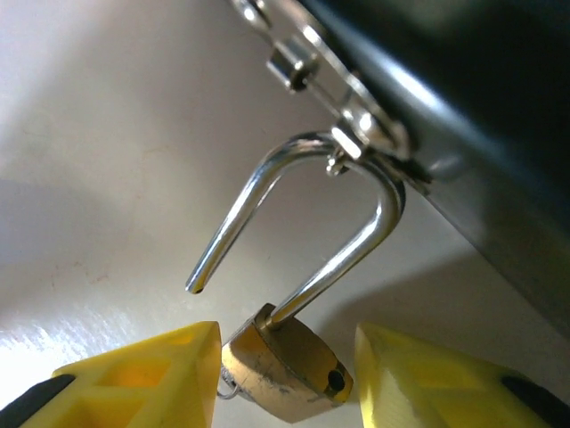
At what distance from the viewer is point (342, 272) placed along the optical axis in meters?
0.074

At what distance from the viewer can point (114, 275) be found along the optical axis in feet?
0.468

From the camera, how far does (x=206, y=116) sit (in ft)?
0.428

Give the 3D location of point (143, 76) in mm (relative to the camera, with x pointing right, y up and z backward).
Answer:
(-59, 58, -146)

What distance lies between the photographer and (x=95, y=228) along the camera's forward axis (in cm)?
15.0

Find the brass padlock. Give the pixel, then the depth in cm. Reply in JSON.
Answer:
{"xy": [285, 379], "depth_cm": 8.2}

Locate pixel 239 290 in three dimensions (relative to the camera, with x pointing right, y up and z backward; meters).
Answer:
(-0.015, -0.026, -0.118)

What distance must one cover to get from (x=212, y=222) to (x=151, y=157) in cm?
4.0

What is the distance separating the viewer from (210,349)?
83 millimetres

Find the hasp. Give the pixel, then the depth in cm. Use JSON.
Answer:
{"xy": [361, 133], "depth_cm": 4.9}

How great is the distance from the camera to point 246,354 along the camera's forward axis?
0.086 meters

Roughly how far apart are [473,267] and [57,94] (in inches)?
7.57

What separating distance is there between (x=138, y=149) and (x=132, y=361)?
9.6cm

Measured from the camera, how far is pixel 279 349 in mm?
83

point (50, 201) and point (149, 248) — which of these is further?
point (50, 201)

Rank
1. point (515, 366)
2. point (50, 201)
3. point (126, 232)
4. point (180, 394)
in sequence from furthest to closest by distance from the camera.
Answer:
point (50, 201) → point (126, 232) → point (515, 366) → point (180, 394)

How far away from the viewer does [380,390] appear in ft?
0.227

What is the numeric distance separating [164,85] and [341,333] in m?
0.115
